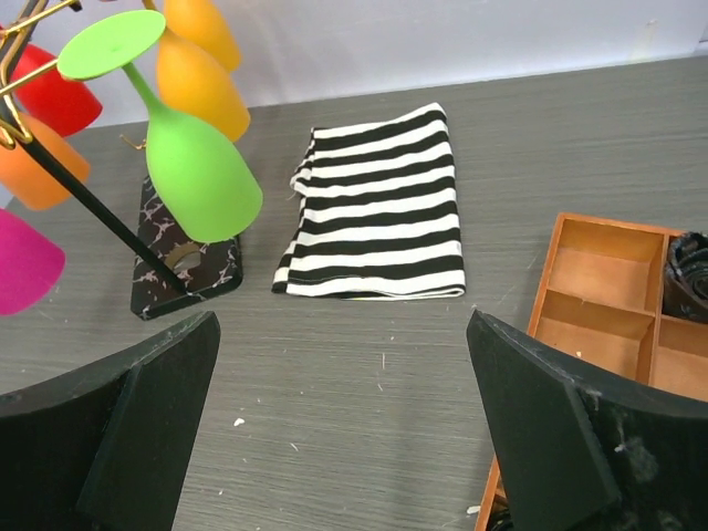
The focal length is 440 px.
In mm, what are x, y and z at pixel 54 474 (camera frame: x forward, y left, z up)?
(68, 46, -32)

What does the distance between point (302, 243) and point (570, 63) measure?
1.496 ft

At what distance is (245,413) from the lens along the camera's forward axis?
0.427 m

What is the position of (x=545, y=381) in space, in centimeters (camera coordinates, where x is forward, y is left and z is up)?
(9.3, -4.3, -2.4)

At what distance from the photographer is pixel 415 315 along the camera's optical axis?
44.0cm

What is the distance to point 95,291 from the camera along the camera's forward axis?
58.0cm

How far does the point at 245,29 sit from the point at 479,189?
43.6cm

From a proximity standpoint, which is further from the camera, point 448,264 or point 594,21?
point 594,21

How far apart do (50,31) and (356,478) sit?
83.4 centimetres

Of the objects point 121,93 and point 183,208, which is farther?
point 121,93

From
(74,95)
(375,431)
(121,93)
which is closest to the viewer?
(375,431)

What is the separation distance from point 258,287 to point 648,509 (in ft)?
1.554

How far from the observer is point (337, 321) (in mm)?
460

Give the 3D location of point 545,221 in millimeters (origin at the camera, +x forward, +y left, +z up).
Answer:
(463, -212, 52)

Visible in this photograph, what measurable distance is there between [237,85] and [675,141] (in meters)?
0.635

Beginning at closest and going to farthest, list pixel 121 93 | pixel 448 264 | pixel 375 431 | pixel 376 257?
pixel 375 431 < pixel 448 264 < pixel 376 257 < pixel 121 93

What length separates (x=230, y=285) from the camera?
1.682 ft

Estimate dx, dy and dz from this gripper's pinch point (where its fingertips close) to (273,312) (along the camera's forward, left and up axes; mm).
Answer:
(338, 81, -29)

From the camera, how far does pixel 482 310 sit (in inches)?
16.75

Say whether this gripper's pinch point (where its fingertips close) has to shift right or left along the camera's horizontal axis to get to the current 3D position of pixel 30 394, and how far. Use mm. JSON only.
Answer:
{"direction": "left", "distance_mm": 56}

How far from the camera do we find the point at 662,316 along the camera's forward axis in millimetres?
334

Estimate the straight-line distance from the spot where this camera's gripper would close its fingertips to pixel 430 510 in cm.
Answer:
26.6

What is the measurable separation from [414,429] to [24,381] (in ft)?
1.552

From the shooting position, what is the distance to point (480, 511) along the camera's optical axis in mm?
294

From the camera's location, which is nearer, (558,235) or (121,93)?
(558,235)

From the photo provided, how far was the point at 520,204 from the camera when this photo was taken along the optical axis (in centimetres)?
48.5

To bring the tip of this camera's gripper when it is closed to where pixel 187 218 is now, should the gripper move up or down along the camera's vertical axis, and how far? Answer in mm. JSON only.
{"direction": "up", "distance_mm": 62}
